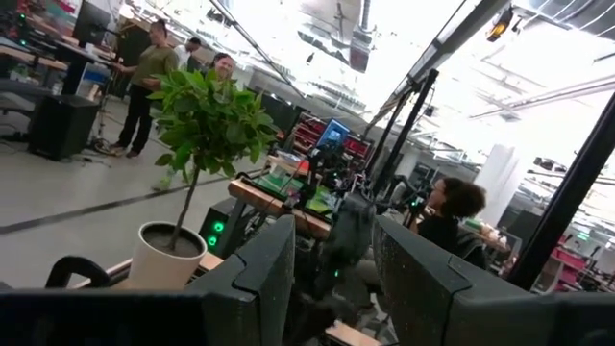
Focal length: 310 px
**Which is further into the scene, the spot at pixel (90, 84) or the spot at pixel (18, 43)? Tell me briefly.**
The more distant is the spot at pixel (90, 84).

**Pick the nearer of the spot at pixel (437, 145) and the spot at pixel (80, 197). Tell me briefly.**
Looks like the spot at pixel (80, 197).

**Guess how far the spot at pixel (269, 181) is from the lens. Report lengths in centimeters. Tell me briefly.**
Roughly 217 cm.

**How do the spot at pixel (73, 163) and the spot at pixel (372, 37) compare, which is closer to the camera? Tell me briefly.**
The spot at pixel (73, 163) is closest.

**How far is the spot at pixel (80, 197) to the spot at pixel (18, 43)? Report lengths in centimeters. Tell me briefly.**
Around 186 cm.

**In the actual world, the spot at pixel (73, 163) is how far from the spot at pixel (372, 37)? Report lengths in centimeters. Tell me briefly.**
I'd say 391 cm.

